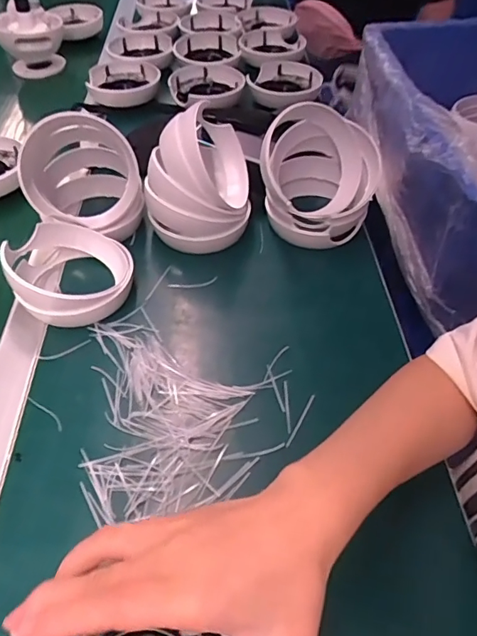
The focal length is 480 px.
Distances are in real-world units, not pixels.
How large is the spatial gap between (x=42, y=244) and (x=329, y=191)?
1.148ft

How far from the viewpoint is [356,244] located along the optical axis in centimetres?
56.0

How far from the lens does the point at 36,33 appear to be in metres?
0.819

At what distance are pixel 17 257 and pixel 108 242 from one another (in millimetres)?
92

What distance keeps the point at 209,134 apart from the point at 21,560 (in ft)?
1.490

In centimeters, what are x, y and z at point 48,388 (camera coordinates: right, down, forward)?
(-16.8, 6.3, 42.7)

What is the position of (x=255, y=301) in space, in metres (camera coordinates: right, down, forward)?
(0.017, -0.017, 0.499)

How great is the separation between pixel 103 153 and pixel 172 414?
0.341 meters

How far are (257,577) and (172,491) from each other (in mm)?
165

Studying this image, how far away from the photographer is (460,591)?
0.325 metres

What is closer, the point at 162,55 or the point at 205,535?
the point at 205,535

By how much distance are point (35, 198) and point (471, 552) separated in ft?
1.655

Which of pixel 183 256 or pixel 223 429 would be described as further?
pixel 183 256

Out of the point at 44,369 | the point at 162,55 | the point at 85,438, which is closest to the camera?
the point at 85,438

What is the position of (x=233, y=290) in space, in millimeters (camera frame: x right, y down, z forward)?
(-5, -29, 507)

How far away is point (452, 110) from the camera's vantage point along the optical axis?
77.8cm

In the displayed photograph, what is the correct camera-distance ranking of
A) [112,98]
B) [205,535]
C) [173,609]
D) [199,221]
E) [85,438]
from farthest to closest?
1. [112,98]
2. [199,221]
3. [85,438]
4. [205,535]
5. [173,609]

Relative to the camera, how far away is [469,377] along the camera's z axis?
0.331m

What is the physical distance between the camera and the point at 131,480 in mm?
371

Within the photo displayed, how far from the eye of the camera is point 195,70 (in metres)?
0.798

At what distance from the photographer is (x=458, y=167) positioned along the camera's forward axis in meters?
0.453

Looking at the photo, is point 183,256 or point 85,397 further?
point 183,256

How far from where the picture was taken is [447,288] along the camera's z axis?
51.9cm
